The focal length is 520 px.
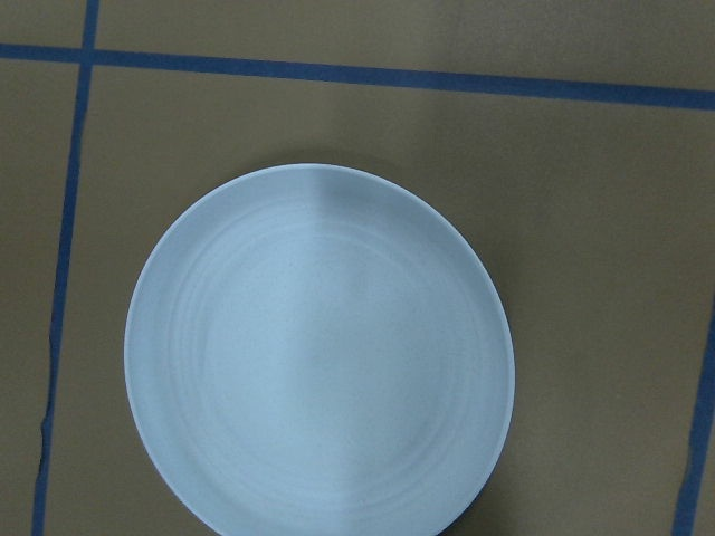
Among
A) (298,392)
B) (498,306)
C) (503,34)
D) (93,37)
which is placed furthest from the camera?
(93,37)

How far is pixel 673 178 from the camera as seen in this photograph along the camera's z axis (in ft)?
0.90

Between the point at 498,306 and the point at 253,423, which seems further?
the point at 253,423

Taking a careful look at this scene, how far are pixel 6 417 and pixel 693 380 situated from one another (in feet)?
1.45

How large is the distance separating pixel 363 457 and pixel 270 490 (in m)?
0.06

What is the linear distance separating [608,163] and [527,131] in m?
0.05

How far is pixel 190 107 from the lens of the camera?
32.9 centimetres

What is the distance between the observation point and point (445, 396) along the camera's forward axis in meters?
0.29

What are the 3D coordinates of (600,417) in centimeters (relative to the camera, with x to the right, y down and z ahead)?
(13.4, 8.4, 28.6)

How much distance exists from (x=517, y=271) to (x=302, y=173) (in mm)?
133

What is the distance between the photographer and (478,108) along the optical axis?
29.3 centimetres

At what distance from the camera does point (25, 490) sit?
0.36 metres

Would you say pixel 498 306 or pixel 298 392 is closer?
pixel 498 306

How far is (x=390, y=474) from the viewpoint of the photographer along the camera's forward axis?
0.30 metres

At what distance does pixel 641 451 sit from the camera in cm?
28.2

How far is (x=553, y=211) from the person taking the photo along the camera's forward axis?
0.942 ft

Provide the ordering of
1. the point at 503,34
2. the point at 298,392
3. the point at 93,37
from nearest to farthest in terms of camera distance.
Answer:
the point at 503,34 < the point at 298,392 < the point at 93,37

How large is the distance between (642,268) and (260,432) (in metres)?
0.24

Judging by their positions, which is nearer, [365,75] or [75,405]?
[365,75]

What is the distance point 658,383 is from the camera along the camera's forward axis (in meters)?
0.28

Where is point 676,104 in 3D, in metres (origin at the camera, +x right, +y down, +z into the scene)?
(0.168, -0.086, 0.272)

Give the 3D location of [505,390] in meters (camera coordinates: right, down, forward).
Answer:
(0.077, 0.065, 0.272)

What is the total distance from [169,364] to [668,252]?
0.968 ft
